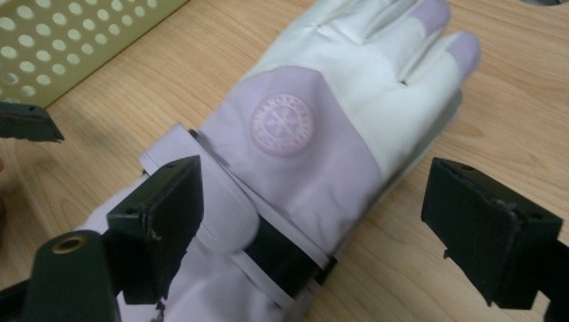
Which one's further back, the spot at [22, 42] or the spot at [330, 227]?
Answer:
spot at [22, 42]
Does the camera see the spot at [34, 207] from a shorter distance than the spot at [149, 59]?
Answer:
Yes
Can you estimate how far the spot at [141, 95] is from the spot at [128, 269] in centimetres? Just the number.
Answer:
22.7
